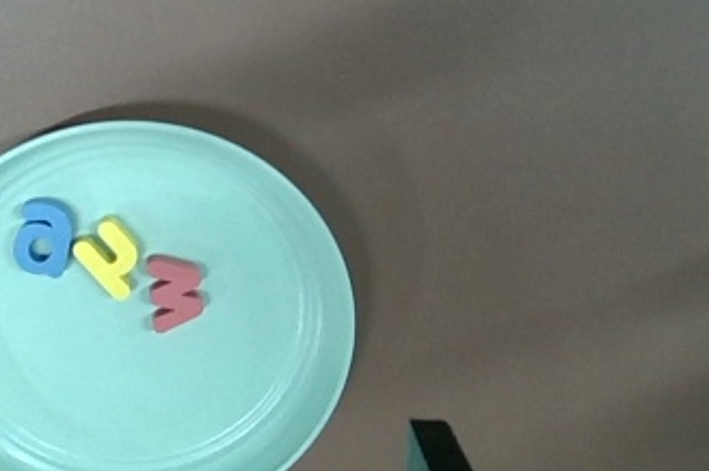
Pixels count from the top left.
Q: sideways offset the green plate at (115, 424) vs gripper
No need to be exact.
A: Best guess: 5 centimeters to the left.
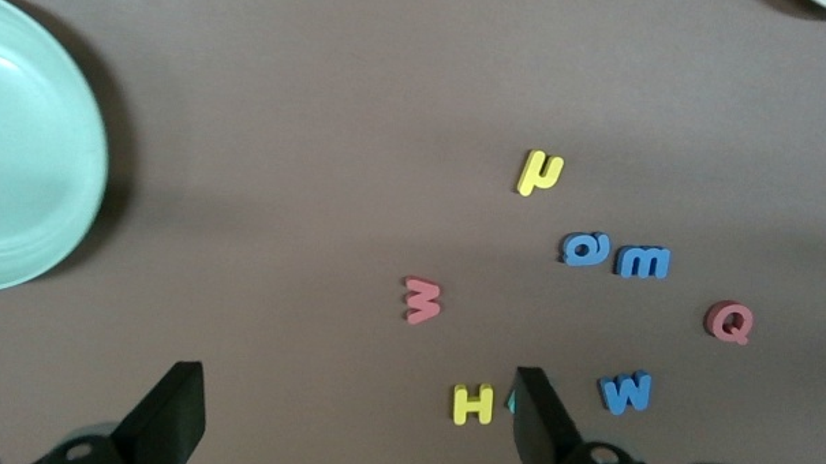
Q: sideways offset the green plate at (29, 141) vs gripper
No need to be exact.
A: Best guess: 23 centimeters to the left.
